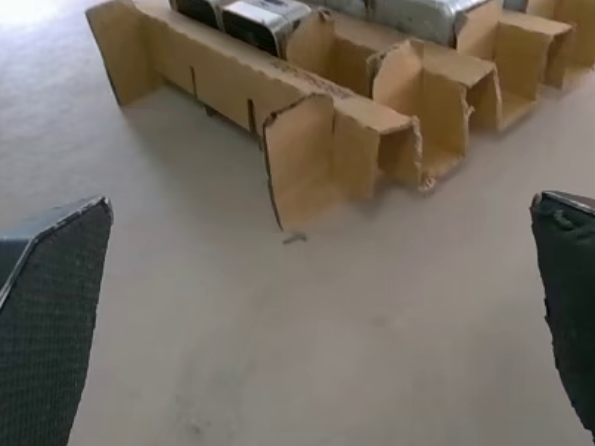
The cardboard divider tray at (335, 123) appears at a camera distance of 19.8cm.
The spot at pixel (232, 284) lies at roughly 18.8cm from the camera.
Depth-wise, of the spot at pixel (56, 429) and the spot at pixel (288, 164), the nearer is the spot at pixel (56, 429).
The spot at pixel (167, 384) appears at a camera distance of 16.3cm.
The distance of the cardboard divider tray at (335, 123) from the spot at pixel (232, 284) is about 6.4cm.
The z-distance from the camera to the spot at pixel (332, 70) is 24.6cm.
The spot at pixel (285, 201) is at a depth of 19.9cm.
The distance between the lens and the spot at pixel (396, 65) is 20.5cm.
